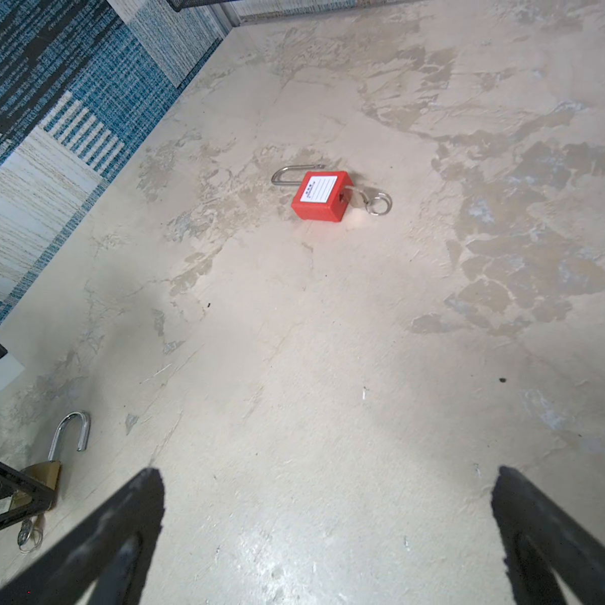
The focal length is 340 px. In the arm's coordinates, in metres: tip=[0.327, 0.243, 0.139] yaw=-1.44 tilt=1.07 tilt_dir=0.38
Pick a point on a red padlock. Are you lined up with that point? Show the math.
Red padlock: at (321, 194)
Where the gripper would land, going straight down: (416, 506)
Error right in the picture ≈ -0.044 m
Error up in the picture ≈ 0.221 m
Picture right, in the arm's axes = (cos(yaw), sin(yaw)) = (cos(-1.44), sin(-1.44)) = (0.130, -0.991)
Picture up, in the arm's axes = (-sin(yaw), cos(yaw)) = (0.991, 0.130)
Move = error right · picture right + error up · picture up = -0.044 · (0.130, -0.991) + 0.221 · (0.991, 0.130) = (0.213, 0.072) m
New position = tip + move = (0.327, 0.243) + (0.213, 0.072) = (0.540, 0.315) m
Distance to move = √(0.213² + 0.072²) = 0.225 m
Lined up (within 0.02 m)? 0.225 ≥ 0.02, so no
